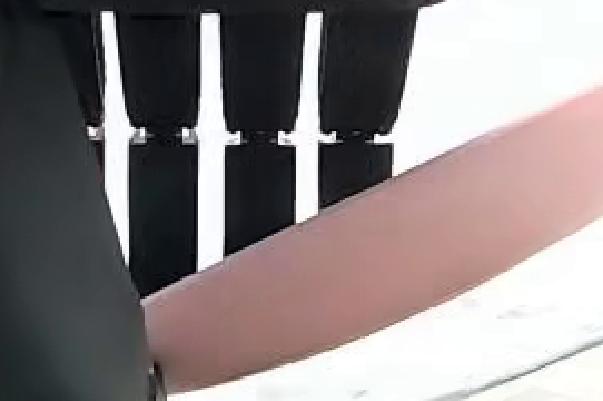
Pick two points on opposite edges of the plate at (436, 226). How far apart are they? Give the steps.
Actual size ≈ 1.9 cm
Opposite edges: (410, 170), (466, 288)
Size in pixels = sqrt((466 - 410)^2 + (288 - 170)^2) = 131 px
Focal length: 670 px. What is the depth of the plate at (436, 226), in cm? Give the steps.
Distance from the camera = focal length * actual size / size in pixels = 670 * 1.9 / 131 = 9.7 cm
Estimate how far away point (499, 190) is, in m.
0.091
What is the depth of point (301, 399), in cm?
52.6
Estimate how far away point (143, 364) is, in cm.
7.4
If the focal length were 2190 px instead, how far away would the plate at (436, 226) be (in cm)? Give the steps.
Distance from the camera = focal length * actual size / size in pixels = 2190 * 1.9 / 131 = 31.8 cm
